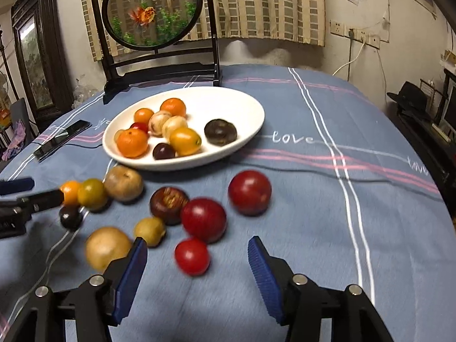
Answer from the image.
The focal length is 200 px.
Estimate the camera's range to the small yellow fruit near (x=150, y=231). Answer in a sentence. It's 6.6 inches away.
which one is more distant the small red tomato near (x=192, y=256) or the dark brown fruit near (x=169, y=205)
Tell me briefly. the dark brown fruit
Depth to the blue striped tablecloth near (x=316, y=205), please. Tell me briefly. Depth: 7.1 inches.
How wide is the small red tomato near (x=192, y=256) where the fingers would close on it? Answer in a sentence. That'd be about 1.0 inches.
